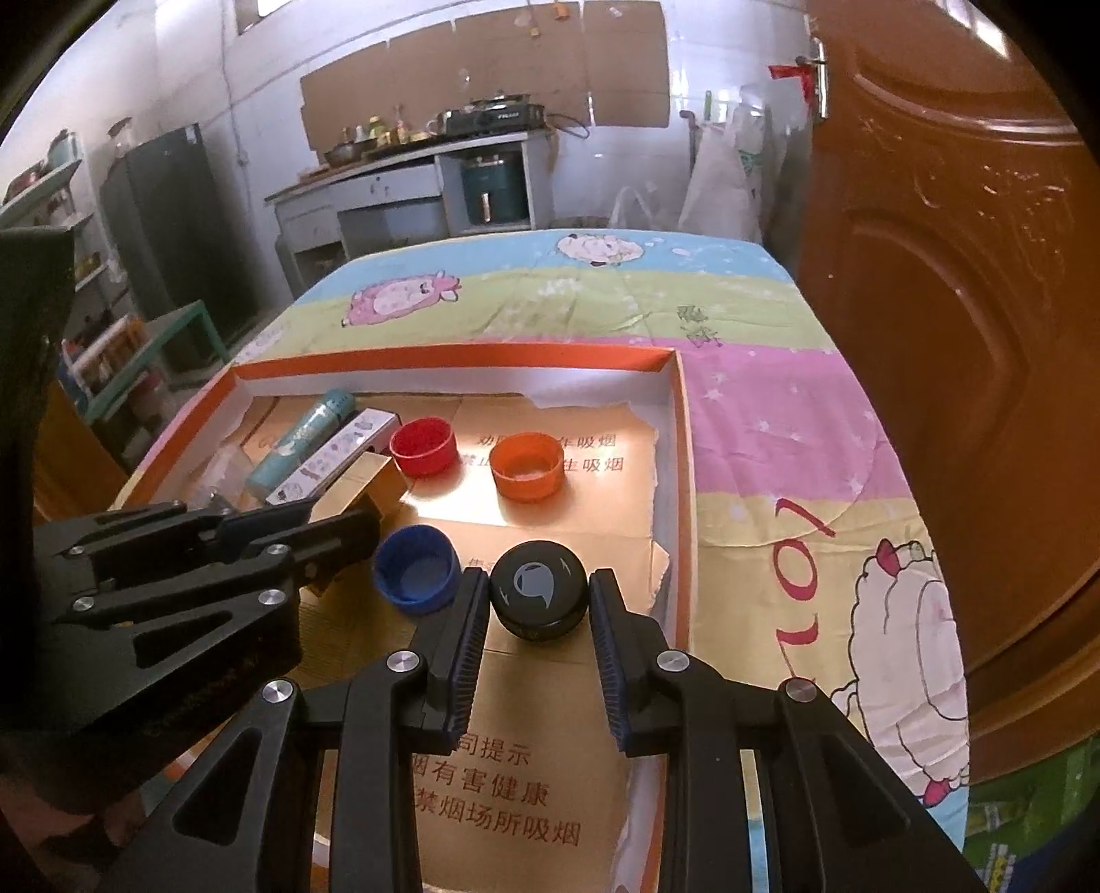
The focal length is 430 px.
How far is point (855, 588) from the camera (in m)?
0.13
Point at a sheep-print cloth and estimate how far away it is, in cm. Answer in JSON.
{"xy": [819, 569], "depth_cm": 13.9}
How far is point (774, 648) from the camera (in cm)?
12.2
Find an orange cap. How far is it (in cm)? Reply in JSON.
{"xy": [529, 463], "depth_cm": 17.9}
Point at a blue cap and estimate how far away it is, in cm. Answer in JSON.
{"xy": [418, 571], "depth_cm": 14.7}
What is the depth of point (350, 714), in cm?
5.9
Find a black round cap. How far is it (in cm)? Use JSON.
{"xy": [536, 584], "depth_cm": 11.9}
